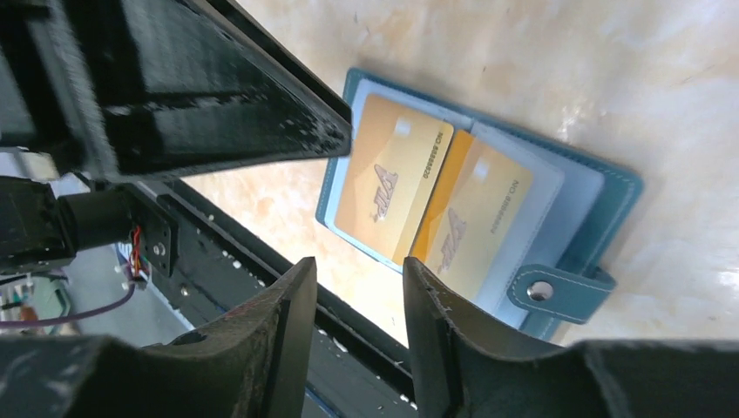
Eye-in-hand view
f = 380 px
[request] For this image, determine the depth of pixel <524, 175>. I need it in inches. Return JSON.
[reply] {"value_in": 6.4}
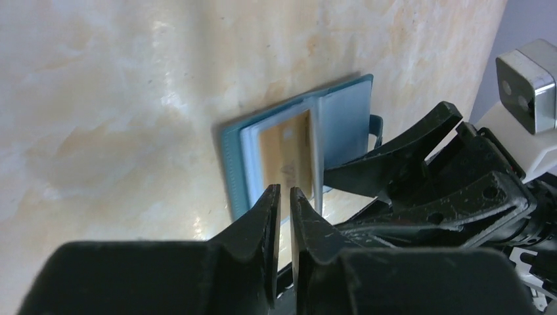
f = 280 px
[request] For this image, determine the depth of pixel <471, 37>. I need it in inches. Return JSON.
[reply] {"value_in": 17.3}
